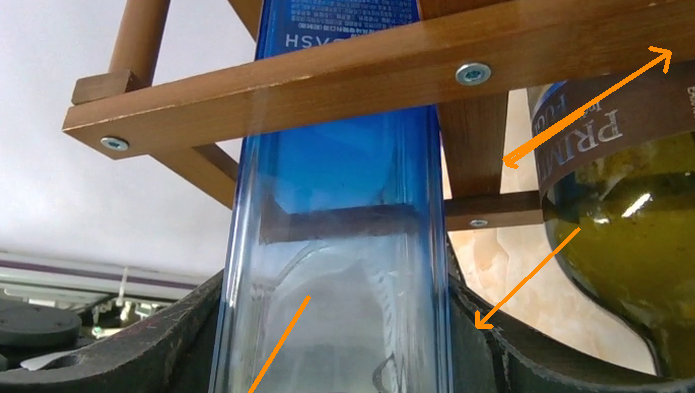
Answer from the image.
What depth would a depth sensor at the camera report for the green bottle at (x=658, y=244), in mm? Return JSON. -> {"answer_mm": 107}
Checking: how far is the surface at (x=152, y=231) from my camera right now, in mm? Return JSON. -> {"answer_mm": 481}
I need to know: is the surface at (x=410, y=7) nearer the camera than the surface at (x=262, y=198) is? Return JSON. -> {"answer": false}
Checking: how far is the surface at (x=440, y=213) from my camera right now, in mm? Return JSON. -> {"answer_mm": 120}
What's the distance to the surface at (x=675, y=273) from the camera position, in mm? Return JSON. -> {"answer_mm": 105}
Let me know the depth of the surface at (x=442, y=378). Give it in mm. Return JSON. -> {"answer_mm": 101}
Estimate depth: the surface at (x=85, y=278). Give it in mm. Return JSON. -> {"answer_mm": 504}
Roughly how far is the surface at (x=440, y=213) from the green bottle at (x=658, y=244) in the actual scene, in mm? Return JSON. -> {"answer_mm": 54}
